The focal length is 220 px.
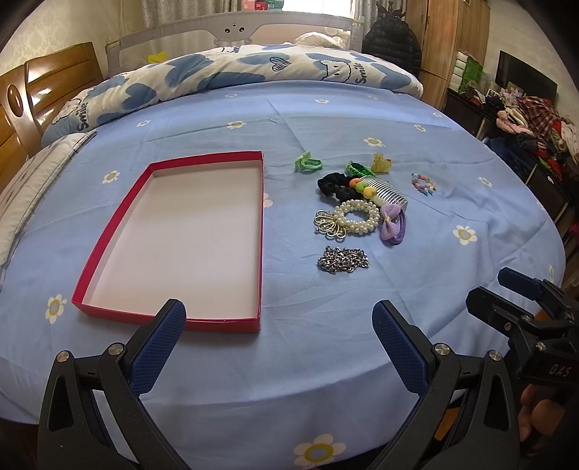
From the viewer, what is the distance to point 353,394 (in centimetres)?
14.0

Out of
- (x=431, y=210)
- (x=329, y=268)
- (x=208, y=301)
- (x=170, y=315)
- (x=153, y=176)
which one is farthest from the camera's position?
(x=153, y=176)

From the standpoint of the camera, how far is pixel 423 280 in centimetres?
21.3

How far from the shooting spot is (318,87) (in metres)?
0.77

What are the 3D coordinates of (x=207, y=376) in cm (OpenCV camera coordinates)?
(-5.9, 11.4, 15.1)

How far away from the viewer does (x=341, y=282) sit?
218 mm

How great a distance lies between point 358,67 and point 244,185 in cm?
96.3

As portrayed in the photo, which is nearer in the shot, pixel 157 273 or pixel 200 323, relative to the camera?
pixel 200 323

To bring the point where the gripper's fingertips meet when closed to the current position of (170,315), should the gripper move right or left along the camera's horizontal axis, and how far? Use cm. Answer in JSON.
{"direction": "left", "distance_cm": 5.0}

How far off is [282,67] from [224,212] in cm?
81.4

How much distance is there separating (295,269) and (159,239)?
6.79 inches

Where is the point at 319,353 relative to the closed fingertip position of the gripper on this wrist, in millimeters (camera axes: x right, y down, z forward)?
(33, 62, 36)

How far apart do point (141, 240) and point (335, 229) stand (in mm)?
248

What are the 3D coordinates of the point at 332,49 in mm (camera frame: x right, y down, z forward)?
(290, -1046, 882)

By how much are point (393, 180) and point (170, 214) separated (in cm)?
36.6

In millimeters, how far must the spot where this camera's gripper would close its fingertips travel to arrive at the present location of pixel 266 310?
74

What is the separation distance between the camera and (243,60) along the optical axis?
0.70 metres

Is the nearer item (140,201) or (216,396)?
(216,396)

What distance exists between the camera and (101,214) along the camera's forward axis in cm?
28.8

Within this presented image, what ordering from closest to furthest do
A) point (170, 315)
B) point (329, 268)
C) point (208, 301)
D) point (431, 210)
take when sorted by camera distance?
1. point (170, 315)
2. point (208, 301)
3. point (329, 268)
4. point (431, 210)

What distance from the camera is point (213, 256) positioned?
0.24 metres

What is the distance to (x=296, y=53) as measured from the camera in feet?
2.54

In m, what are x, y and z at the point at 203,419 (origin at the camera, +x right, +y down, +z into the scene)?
(-0.060, 0.142, 0.125)

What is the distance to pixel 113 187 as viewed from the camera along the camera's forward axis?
13.24 inches

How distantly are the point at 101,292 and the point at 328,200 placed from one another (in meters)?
0.32

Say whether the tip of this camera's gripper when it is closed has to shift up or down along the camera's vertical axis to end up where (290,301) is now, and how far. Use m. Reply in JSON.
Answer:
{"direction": "down", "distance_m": 0.025}

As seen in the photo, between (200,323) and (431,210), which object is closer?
(200,323)
